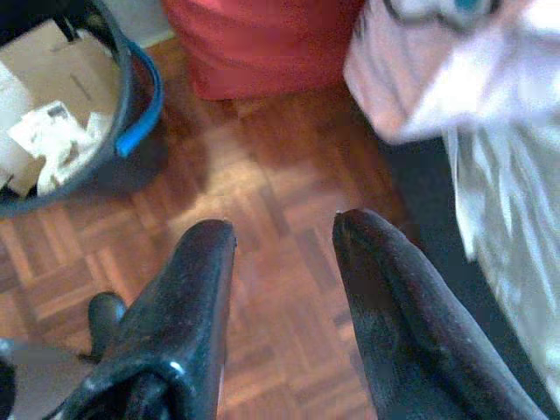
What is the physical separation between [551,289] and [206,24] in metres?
0.506

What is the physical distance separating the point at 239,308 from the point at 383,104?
48.4cm

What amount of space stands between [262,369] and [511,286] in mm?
457

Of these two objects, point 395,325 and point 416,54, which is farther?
point 416,54

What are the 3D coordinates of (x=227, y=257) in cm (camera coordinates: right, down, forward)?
(-1.2, 1.1, 8.0)

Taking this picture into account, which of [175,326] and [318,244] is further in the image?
[318,244]

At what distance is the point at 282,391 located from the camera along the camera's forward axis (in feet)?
2.251

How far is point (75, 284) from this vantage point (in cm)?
67.3

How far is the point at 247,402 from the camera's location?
683 mm

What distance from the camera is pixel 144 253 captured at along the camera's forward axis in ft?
2.207

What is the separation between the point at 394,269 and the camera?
0.224 feet

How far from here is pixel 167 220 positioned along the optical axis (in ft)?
2.201

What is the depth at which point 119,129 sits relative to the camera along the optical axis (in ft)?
1.450

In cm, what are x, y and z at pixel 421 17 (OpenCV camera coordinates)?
(10.0, -13.5, 24.5)

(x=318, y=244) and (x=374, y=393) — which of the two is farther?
(x=318, y=244)

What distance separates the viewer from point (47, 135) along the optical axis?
1.744 feet

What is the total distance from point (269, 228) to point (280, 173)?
10.7 cm
